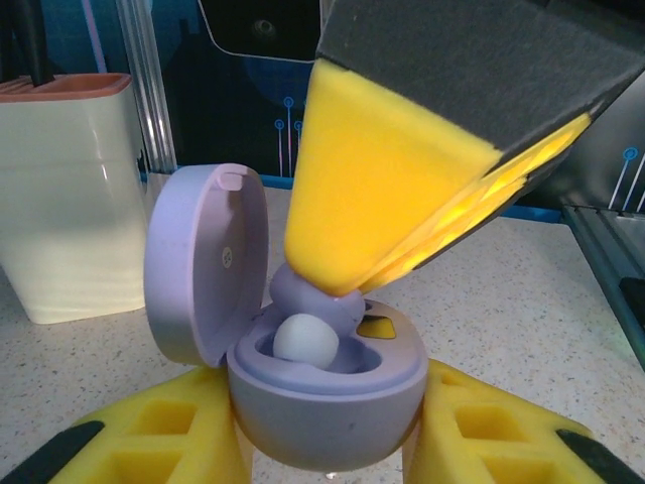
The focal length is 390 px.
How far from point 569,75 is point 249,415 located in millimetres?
76

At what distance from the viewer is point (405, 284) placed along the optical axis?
0.420m

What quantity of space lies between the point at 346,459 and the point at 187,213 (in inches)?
1.84

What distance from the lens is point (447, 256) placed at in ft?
1.545

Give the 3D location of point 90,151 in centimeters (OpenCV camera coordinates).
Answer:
(-17.9, -6.9, 30.0)

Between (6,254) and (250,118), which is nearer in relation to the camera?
(6,254)

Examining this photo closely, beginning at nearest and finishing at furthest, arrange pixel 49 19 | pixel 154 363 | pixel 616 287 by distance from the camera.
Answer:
pixel 154 363 < pixel 616 287 < pixel 49 19

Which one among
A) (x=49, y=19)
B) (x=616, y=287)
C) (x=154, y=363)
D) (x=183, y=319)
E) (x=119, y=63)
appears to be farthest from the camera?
(x=119, y=63)

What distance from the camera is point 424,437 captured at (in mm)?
65

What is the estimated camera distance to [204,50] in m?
0.675

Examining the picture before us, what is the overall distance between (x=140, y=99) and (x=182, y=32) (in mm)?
144

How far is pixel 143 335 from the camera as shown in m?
0.350

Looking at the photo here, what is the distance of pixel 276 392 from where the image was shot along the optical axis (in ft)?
0.199

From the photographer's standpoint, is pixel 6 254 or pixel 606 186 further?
pixel 606 186

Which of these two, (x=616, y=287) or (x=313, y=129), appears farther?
(x=616, y=287)

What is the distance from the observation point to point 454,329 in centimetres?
35.9

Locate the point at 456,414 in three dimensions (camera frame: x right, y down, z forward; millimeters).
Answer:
(22, 29, 66)

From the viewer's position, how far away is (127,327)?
0.359 metres

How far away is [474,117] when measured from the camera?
0.199ft

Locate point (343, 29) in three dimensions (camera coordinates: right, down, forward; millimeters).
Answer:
(3, -36, 66)

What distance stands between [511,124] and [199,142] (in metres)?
0.775

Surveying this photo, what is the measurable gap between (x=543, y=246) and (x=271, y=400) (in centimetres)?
51.9

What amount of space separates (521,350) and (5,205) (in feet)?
1.427
